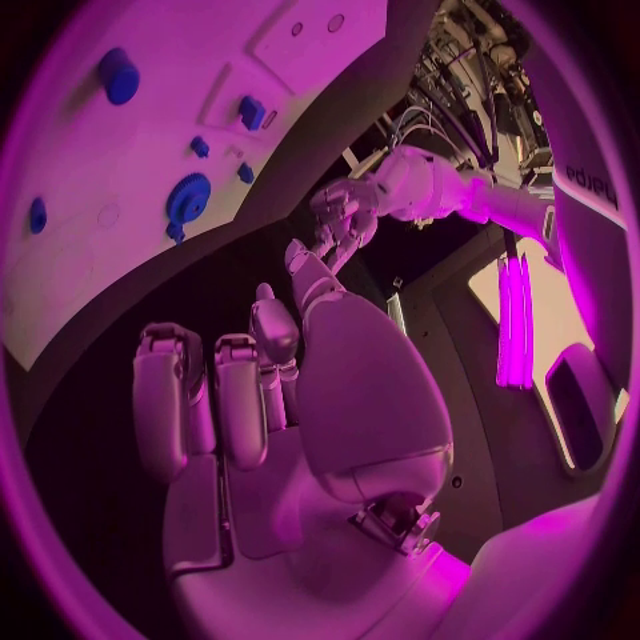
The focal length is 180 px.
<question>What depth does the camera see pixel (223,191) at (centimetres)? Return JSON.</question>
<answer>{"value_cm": 22.8}</answer>
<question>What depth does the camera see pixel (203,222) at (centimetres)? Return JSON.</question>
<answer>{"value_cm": 24.4}</answer>
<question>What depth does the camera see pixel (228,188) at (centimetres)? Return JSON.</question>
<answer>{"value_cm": 23.3}</answer>
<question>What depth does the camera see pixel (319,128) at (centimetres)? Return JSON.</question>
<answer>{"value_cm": 28.4}</answer>
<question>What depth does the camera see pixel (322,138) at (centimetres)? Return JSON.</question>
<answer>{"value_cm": 33.0}</answer>
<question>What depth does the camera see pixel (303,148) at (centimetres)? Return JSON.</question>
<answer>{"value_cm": 31.8}</answer>
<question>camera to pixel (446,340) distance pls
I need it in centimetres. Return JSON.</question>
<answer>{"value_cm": 170.5}</answer>
